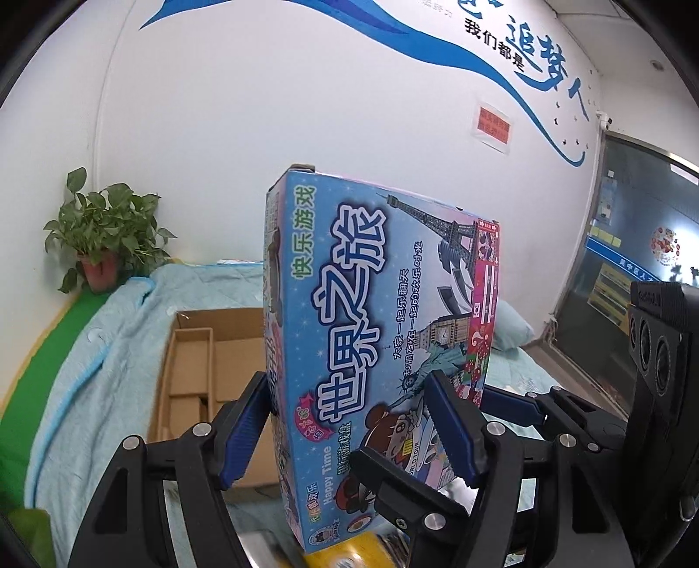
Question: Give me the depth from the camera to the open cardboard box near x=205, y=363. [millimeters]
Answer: 473 mm

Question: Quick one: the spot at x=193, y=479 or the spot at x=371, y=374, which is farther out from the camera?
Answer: the spot at x=371, y=374

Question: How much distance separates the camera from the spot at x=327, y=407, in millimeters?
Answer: 88 mm

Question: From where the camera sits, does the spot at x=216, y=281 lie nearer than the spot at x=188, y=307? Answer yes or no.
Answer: no

